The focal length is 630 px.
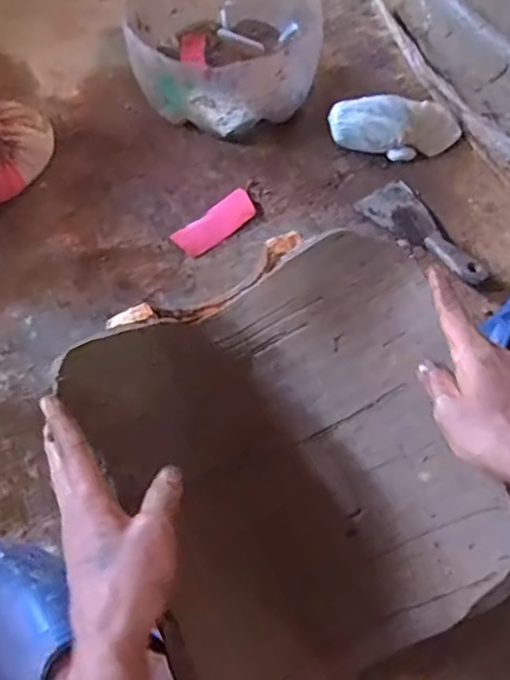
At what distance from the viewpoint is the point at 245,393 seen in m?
0.557

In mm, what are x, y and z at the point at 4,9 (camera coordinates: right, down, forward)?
(-373, -493, 957)

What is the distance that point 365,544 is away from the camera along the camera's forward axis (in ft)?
1.708

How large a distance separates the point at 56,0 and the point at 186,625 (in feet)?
3.085

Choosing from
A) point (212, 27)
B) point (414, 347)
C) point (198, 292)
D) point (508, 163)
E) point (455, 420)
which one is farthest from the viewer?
point (212, 27)

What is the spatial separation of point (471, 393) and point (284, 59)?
0.483 m

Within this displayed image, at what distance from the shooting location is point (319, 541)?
0.532 meters

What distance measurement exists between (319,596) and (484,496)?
15.9 centimetres

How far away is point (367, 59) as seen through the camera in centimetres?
89.8

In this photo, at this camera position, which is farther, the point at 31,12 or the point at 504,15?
the point at 31,12

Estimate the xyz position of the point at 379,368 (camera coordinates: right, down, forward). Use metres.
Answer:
(0.105, 0.024, 0.524)

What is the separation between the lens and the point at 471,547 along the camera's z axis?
1.492 feet

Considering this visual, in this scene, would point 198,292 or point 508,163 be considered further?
point 508,163

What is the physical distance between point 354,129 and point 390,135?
4.5 cm

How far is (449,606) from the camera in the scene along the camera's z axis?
462 mm

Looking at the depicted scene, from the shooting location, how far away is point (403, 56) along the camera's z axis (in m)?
0.886

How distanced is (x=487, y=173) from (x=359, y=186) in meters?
0.164

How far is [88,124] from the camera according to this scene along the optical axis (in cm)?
83.5

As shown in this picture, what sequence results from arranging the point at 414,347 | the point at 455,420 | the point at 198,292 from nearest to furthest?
1. the point at 455,420
2. the point at 414,347
3. the point at 198,292

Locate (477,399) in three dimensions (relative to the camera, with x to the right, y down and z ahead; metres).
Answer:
(0.149, 0.040, 0.415)

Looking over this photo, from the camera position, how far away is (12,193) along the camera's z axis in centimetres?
75.1

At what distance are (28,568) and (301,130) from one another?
61.0 centimetres
